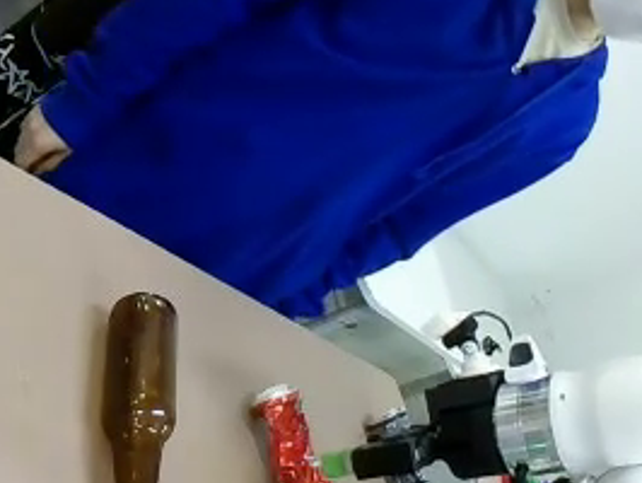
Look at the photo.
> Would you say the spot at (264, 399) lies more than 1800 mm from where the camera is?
no
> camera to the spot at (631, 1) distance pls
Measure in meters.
around 0.815 m
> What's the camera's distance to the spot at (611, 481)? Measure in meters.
around 0.661 m
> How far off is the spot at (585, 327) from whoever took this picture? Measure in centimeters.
around 369.1 cm
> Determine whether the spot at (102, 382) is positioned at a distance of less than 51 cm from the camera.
no
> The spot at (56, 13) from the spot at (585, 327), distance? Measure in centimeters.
around 286.9 cm
